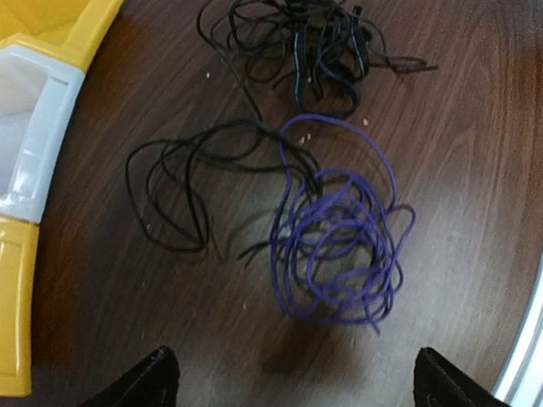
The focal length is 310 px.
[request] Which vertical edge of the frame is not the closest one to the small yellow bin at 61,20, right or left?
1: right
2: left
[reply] 1: right
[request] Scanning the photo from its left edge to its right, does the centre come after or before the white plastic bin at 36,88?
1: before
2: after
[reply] 2: after
